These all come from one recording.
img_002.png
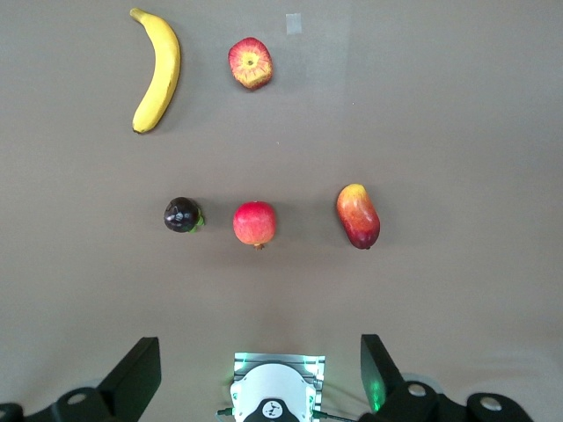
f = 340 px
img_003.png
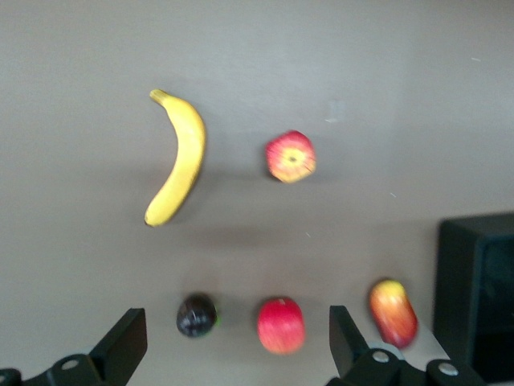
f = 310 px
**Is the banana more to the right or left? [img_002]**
Left

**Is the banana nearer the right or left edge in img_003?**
Left

